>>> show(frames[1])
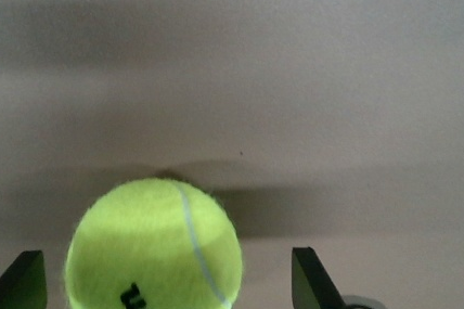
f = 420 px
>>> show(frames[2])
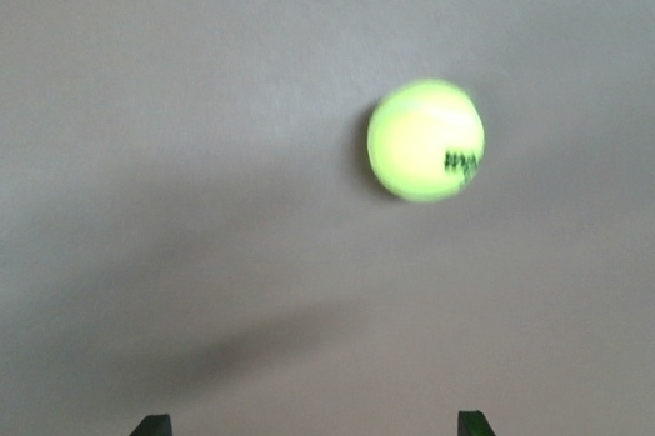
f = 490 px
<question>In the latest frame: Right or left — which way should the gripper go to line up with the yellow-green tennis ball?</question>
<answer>Right.</answer>
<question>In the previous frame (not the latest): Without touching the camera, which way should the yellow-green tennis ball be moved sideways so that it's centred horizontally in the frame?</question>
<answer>Right.</answer>
